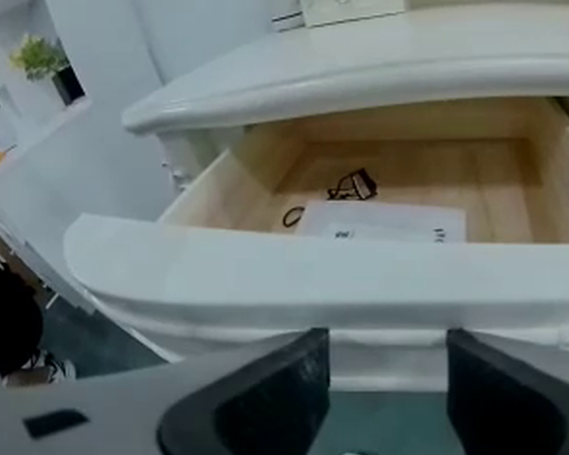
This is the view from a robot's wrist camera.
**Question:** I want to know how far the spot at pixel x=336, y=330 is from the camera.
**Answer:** 11.1 centimetres.

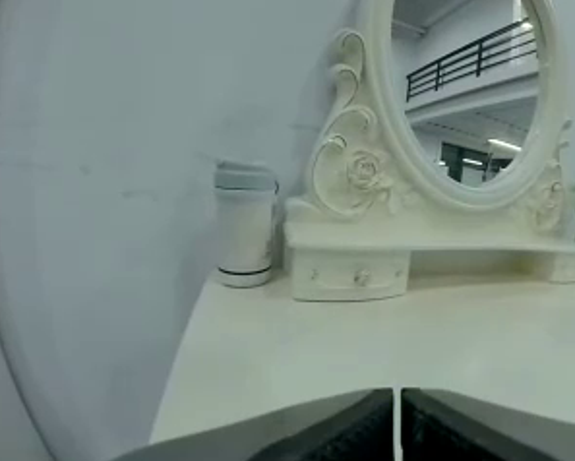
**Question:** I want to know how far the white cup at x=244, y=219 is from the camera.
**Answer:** 43.3 centimetres.

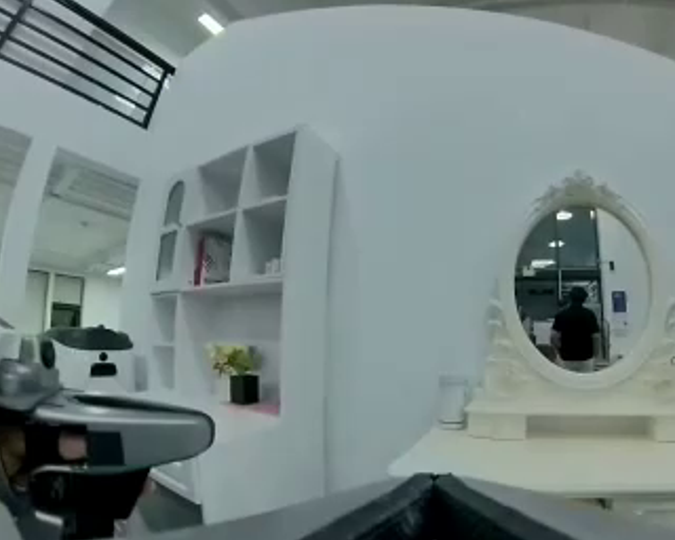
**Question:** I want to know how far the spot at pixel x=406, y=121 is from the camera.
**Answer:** 133.9 centimetres.

